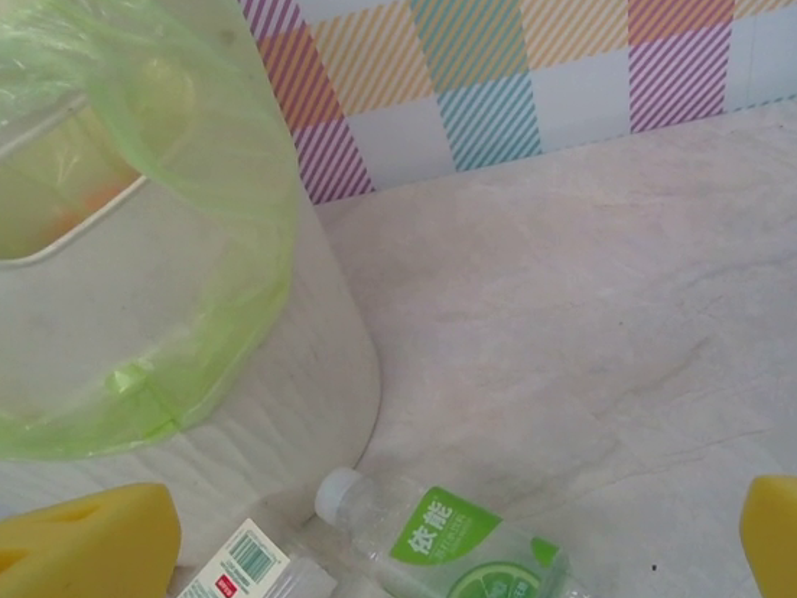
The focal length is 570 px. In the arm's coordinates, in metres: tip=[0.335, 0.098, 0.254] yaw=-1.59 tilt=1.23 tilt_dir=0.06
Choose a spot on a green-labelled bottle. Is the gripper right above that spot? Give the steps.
Green-labelled bottle: at (455, 562)
Spot straight below the gripper: below the picture
Offset right in the picture ≈ -0.042 m
Offset up in the picture ≈ 0.054 m
Picture right, in the arm's axes = (cos(yaw), sin(yaw)) = (cos(-1.59), sin(-1.59)) = (-0.019, -1.000)
Picture up, in the arm's axes = (-sin(yaw), cos(yaw)) = (1.000, -0.019)
Move = offset right × picture right + offset up × picture up = -0.042 × (-0.019, -1.000) + 0.054 × (1.000, -0.019) = (0.055, 0.041) m
Goal = tip + move = (0.335, 0.098) + (0.055, 0.041) = (0.390, 0.139) m
Distance to move = √(0.055² + 0.041²) = 0.069 m
Lined up (within 0.02 m)? 0.069 ≥ 0.02, so no
